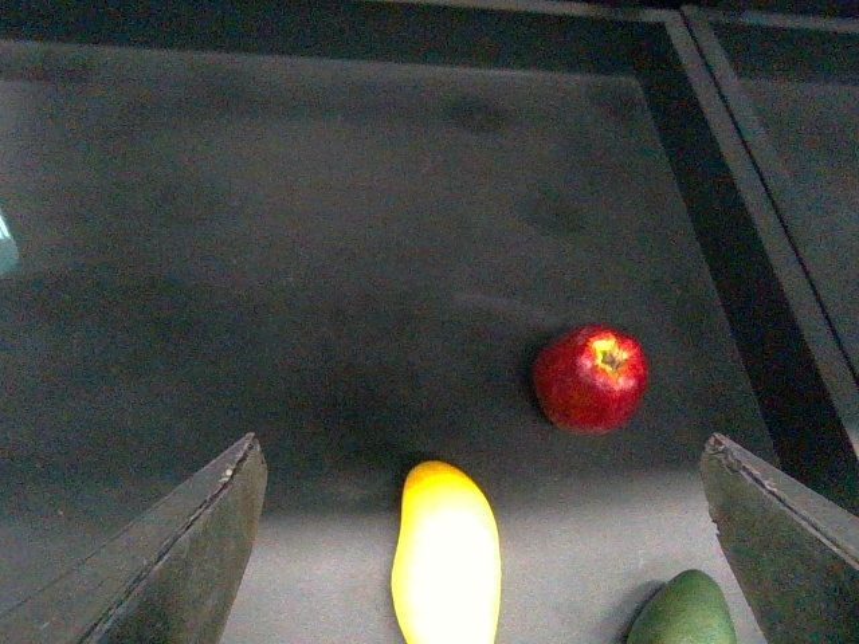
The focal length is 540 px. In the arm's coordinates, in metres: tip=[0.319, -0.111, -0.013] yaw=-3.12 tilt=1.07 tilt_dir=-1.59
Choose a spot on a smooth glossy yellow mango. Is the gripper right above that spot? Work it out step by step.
Smooth glossy yellow mango: at (446, 556)
Spot straight below the gripper: (408, 578)
Offset right in the picture ≈ 0.020 m
Offset up in the picture ≈ 0.012 m
Picture right, in the arm's axes = (cos(yaw), sin(yaw)) = (cos(-3.12), sin(-3.12)) = (-1.000, -0.022)
Picture up, in the arm's axes = (-sin(yaw), cos(yaw)) = (0.022, -1.000)
Move = offset right × picture right + offset up × picture up = 0.020 × (-1.000, -0.022) + 0.012 × (0.022, -1.000) = (-0.020, -0.012) m
Goal = tip + move = (0.319, -0.111) + (-0.020, -0.012) = (0.299, -0.123) m
Length of the move = √((-0.020)² + (-0.012)²) = 0.023 m
Lined up (within 0.02 m)? 0.023 ≥ 0.02, so no
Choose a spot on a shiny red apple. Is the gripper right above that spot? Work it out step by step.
Shiny red apple: at (591, 380)
Spot straight below the gripper: (408, 578)
Offset right in the picture ≈ 0.108 m
Offset up in the picture ≈ 0.112 m
Picture right, in the arm's axes = (cos(yaw), sin(yaw)) = (cos(-3.12), sin(-3.12)) = (-1.000, -0.022)
Picture up, in the arm's axes = (-sin(yaw), cos(yaw)) = (0.022, -1.000)
Move = offset right × picture right + offset up × picture up = 0.108 × (-1.000, -0.022) + 0.112 × (0.022, -1.000) = (-0.106, -0.114) m
Goal = tip + move = (0.319, -0.111) + (-0.106, -0.114) = (0.213, -0.225) m
Length of the move = √((-0.106)² + (-0.114)²) = 0.156 m
Lined up (within 0.02 m)? 0.156 ≥ 0.02, so no
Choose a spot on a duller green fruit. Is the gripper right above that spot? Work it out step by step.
Duller green fruit: at (685, 611)
Spot straight below the gripper: (408, 578)
Offset right in the picture ≈ 0.159 m
Offset up in the picture ≈ -0.013 m
Picture right, in the arm's axes = (cos(yaw), sin(yaw)) = (cos(-3.12), sin(-3.12)) = (-1.000, -0.022)
Picture up, in the arm's axes = (-sin(yaw), cos(yaw)) = (0.022, -1.000)
Move = offset right × picture right + offset up × picture up = 0.159 × (-1.000, -0.022) + (-0.013) × (0.022, -1.000) = (-0.159, 0.010) m
Goal = tip + move = (0.319, -0.111) + (-0.159, 0.010) = (0.160, -0.101) m
Length of the move = √((-0.159)² + 0.010²) = 0.159 m
Lined up (within 0.02 m)? 0.159 ≥ 0.02, so no
